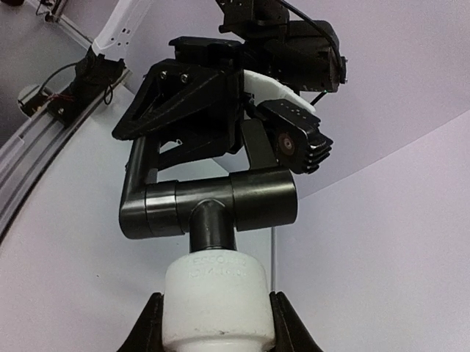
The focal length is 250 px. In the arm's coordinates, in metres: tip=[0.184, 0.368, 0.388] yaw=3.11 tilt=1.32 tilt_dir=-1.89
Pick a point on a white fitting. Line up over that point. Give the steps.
White fitting: at (217, 311)
Going straight down, the gripper lands at: (50, 318)
Error right in the image ≈ -0.026 m (as if seen from straight overhead; perspective puts the point's pixel right of the landing spot)
Error up in the image ≈ -0.009 m (as if seen from straight overhead; perspective puts the point's pixel above the landing spot)
Image right, in the arm's axes = (cos(yaw), sin(yaw)) = (cos(3.11), sin(3.11)) = (-1.000, 0.032)
Image up, in the arm's axes = (-sin(yaw), cos(yaw)) = (-0.032, -1.000)
Move = error right · image right + error up · image up = -0.026 · (-1.000, 0.032) + (-0.009) · (-0.032, -1.000) = (0.026, 0.008) m
Goal = tip + move = (0.184, 0.368) + (0.026, 0.008) = (0.210, 0.376) m
Distance to move = √(0.026² + 0.008²) = 0.027 m
Lined up before the move (within 0.02 m)? 0.027 ≥ 0.02, so no
